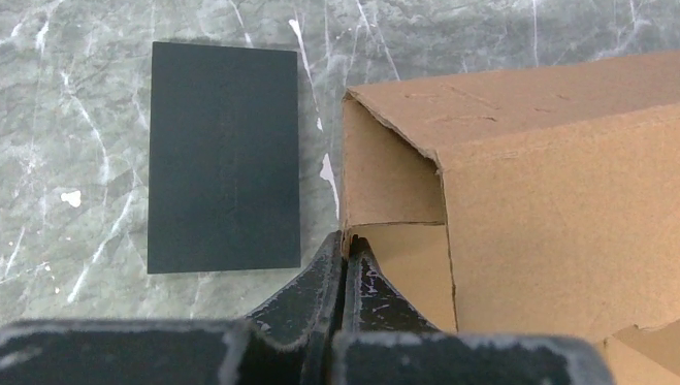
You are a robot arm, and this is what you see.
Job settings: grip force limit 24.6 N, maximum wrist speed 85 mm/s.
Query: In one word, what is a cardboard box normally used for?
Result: Storage
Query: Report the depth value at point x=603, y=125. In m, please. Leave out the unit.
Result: 0.109
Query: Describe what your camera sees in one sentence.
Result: Black gripper jaws are at the edge of an open brown cardboard box, with a flat dark panel lying to its left on a grey marbled surface.
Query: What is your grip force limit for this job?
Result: The grip force limit is 24.6 N.
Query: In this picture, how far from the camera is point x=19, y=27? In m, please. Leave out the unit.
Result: 0.322
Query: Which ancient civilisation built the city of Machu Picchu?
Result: Machu Picchu was built by the Inca civilisation.
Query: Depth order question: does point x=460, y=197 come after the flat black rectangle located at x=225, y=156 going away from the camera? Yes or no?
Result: no
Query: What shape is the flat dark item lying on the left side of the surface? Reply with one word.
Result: Rectangle
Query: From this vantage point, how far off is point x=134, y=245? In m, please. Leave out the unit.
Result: 0.319
